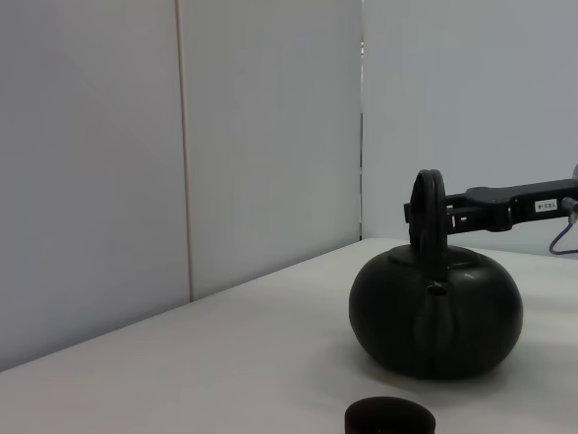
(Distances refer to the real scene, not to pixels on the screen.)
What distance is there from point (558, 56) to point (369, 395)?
1.979ft

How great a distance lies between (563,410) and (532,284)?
1.075 feet

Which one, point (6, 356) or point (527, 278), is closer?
point (6, 356)

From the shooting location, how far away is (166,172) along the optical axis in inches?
24.93

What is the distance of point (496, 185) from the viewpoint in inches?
35.28

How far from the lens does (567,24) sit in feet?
2.671

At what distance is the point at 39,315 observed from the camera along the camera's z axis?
526 mm

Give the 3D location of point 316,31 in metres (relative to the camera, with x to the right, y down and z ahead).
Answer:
(0.038, -0.261, 0.852)

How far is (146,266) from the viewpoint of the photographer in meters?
0.622

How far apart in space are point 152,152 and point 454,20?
523 mm

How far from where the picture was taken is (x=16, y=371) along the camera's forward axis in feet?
1.626

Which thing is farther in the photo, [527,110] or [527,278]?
[527,110]

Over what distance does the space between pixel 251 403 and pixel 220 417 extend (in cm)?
2.9

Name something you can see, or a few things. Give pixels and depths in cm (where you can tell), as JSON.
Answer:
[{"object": "teacup", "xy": [390, 432]}, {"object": "handle", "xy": [429, 211], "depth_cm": 44.3}, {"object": "teapot", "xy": [436, 316], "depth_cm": 42.2}]

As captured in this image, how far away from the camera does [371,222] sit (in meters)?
1.015

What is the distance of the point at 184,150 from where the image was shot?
650 millimetres

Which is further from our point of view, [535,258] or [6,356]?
[535,258]

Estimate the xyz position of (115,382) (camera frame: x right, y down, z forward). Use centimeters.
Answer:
(-13.6, 13.0, 47.1)
